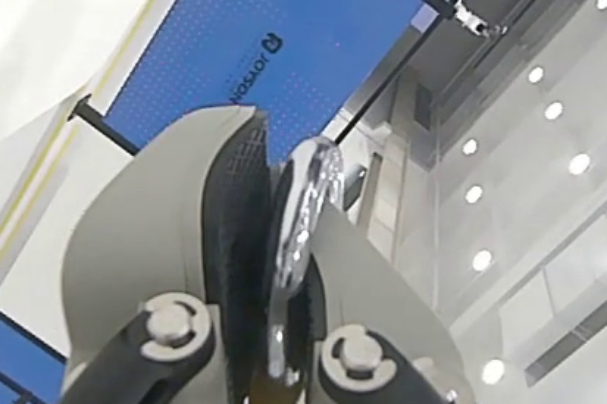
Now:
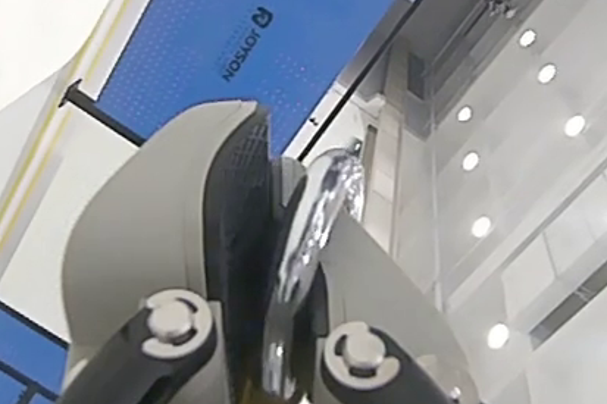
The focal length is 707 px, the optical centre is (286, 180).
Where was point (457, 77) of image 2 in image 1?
[464, 110]
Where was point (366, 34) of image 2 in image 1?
[375, 62]
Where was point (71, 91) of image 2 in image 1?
[80, 106]
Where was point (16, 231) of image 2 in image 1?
[18, 240]
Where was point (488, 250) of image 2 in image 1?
[488, 284]
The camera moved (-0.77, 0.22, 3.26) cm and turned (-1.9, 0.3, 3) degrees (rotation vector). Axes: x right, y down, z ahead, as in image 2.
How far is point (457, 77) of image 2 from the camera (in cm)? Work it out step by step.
Same point in image 1: (464, 110)
Lens distortion: small
With the camera's turn undone = (464, 110) rotated by (1.9, -0.3, -3) degrees = (456, 77)
Shift in x = 456 - 457 = -1 px, too small to triangulate
Depth by eye: about 1204.4 cm
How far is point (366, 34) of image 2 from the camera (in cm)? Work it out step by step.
Same point in image 1: (375, 62)
Lens distortion: small
With the camera's turn undone = (375, 62) rotated by (1.9, -0.3, -3) degrees = (365, 33)
Shift in x = 365 - 366 = -1 px, too small to triangulate
Depth by eye: about 306.9 cm
